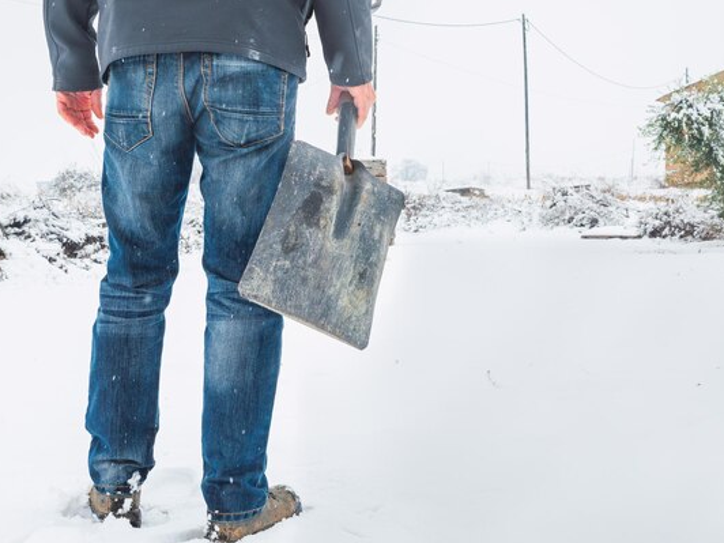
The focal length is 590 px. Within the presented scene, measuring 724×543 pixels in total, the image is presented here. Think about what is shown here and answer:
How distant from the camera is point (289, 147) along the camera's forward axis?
1.33m

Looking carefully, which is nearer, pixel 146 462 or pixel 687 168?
pixel 146 462

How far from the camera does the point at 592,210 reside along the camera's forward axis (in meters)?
12.9

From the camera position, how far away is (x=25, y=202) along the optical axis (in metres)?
7.67

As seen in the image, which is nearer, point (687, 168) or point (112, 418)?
point (112, 418)

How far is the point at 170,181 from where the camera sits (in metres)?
1.33

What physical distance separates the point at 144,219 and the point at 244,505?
2.18ft

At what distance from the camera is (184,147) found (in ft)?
4.33

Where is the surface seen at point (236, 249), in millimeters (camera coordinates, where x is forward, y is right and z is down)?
(1316, -277, -48)

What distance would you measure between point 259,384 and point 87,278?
5484 mm

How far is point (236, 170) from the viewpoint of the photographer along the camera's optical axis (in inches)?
50.5

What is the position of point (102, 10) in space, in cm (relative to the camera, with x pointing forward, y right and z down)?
(136, -58, -59)

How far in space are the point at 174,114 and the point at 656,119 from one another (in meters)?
8.95

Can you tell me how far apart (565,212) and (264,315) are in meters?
12.7

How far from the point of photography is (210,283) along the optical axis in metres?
1.35

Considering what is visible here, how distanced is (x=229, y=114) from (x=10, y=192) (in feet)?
31.2

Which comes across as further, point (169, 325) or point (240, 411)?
point (169, 325)

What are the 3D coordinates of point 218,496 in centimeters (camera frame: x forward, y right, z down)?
(129, -31, 49)

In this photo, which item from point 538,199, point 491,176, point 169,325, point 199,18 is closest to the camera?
point 199,18

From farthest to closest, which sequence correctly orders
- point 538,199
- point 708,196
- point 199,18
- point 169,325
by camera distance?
point 538,199
point 708,196
point 169,325
point 199,18

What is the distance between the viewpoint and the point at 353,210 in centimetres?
133

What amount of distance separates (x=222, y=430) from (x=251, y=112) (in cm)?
69

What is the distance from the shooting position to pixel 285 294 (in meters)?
1.21
